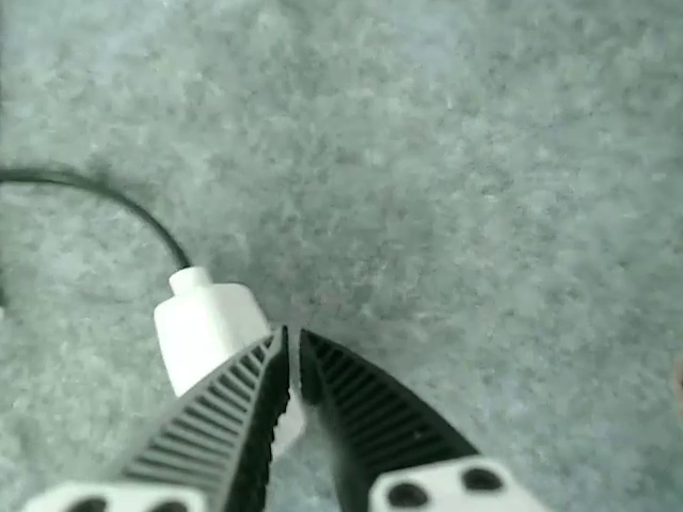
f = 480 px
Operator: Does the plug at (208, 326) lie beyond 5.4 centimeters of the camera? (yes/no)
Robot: yes
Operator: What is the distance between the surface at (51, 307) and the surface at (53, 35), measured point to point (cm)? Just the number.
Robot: 8.4
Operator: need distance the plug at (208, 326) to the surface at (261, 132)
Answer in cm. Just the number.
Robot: 6.1
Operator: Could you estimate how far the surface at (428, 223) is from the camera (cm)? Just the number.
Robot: 14.6
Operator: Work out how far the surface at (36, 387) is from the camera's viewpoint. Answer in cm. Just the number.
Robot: 14.4
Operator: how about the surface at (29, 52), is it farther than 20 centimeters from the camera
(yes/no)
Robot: no
